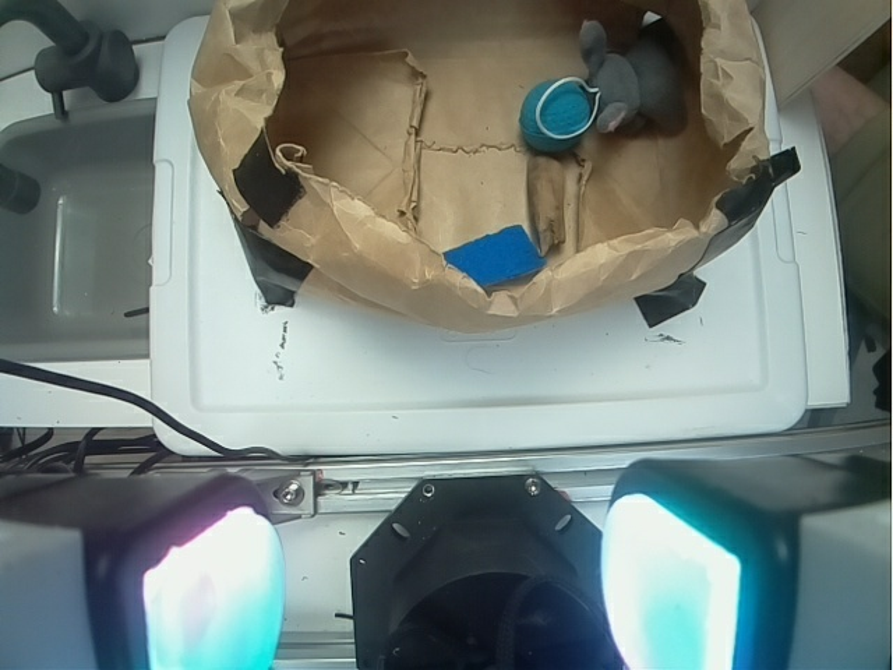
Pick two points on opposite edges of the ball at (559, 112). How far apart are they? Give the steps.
True span ≈ 4.0 cm
Edges: (559, 80), (559, 154)
Apparent span = 154 - 80 = 74 px
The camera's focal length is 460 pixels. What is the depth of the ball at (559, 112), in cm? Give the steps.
Distance from the camera = focal length · true span / apparent span = 460 · 4.0 / 74 = 24.9 cm
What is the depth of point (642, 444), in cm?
27.8
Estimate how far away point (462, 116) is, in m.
0.287
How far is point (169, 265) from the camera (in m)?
0.292
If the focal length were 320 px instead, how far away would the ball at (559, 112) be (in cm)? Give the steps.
Distance from the camera = focal length · true span / apparent span = 320 · 4.0 / 74 = 17.3 cm
